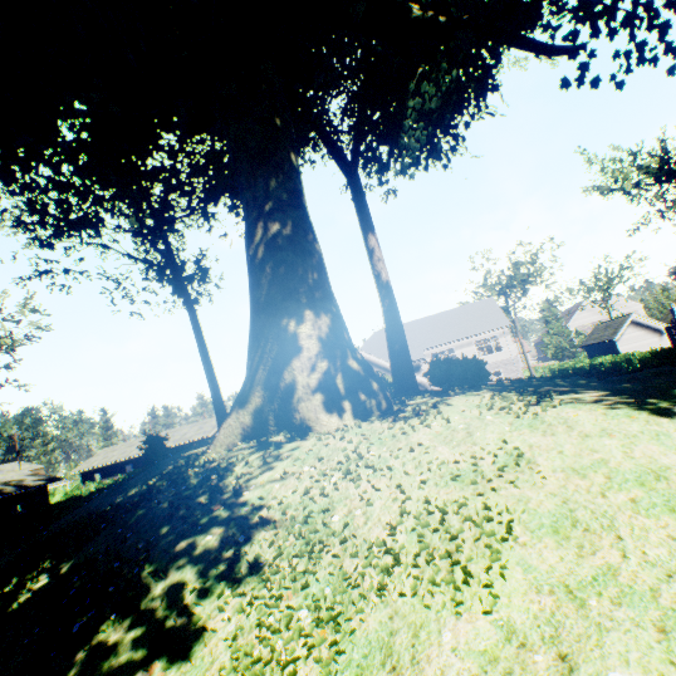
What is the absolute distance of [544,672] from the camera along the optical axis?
109 inches

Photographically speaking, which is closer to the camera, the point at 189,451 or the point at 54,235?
the point at 189,451

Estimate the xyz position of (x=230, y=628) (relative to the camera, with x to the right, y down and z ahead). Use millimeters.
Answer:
(-1118, 3027, 4280)

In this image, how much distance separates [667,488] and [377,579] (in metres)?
3.41

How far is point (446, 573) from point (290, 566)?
5.72 feet

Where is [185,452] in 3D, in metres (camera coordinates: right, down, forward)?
(-4.85, 3.64, 12.94)

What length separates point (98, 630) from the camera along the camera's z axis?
17.3ft

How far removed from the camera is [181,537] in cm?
637

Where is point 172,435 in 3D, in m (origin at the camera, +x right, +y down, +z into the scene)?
(-22.48, 13.19, 55.43)

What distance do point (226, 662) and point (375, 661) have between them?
1566 mm

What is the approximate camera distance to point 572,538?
4038mm

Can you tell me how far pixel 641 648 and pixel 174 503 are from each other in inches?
292

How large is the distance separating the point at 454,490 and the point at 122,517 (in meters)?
6.95

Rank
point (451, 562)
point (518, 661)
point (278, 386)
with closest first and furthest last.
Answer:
point (518, 661)
point (451, 562)
point (278, 386)

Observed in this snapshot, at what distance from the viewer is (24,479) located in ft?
107

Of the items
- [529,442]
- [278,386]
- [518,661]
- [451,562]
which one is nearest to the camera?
[518,661]

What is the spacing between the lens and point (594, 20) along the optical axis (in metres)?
10.1

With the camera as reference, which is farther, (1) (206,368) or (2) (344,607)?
(1) (206,368)

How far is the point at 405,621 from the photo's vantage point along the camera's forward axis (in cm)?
358

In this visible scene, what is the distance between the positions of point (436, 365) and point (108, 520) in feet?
37.7

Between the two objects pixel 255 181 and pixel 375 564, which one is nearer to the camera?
pixel 375 564

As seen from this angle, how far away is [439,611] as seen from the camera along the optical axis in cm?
359

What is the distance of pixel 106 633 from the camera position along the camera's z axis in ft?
16.7
